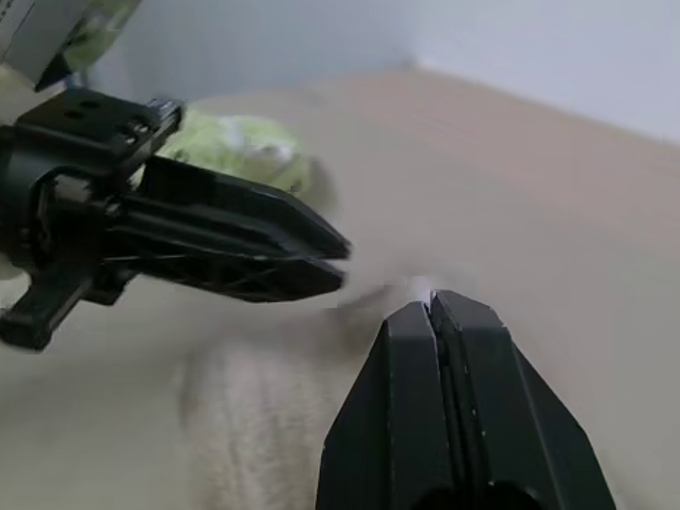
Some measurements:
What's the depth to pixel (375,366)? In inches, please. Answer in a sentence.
In this image, the depth of pixel (375,366) is roughly 2.9 in.

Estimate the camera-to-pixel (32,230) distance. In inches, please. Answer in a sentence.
The distance between the lens and pixel (32,230) is 6.9 in.

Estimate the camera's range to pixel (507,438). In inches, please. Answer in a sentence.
The distance from the camera to pixel (507,438) is 2.4 in.

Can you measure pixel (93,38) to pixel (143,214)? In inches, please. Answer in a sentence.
The estimated distance from pixel (143,214) to pixel (93,38) is 2.1 in.

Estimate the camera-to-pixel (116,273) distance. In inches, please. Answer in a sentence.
From the lens, pixel (116,273) is about 7.5 in away.

